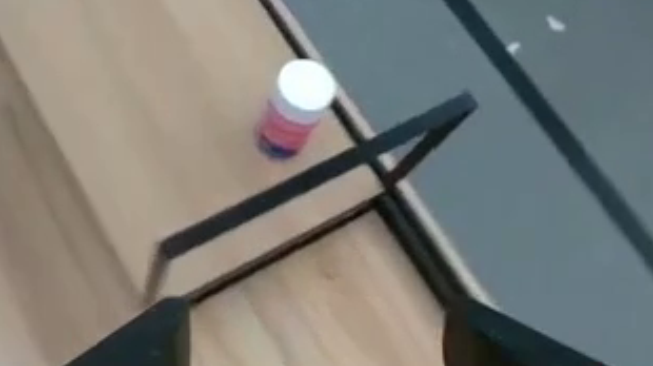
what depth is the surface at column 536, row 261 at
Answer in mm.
about 1629 millimeters

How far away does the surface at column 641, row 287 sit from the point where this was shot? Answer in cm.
about 168.8 centimeters

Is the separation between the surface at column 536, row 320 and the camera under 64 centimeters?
no

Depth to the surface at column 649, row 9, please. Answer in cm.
about 209.1 centimeters

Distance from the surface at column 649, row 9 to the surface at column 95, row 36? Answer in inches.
about 77.7 inches

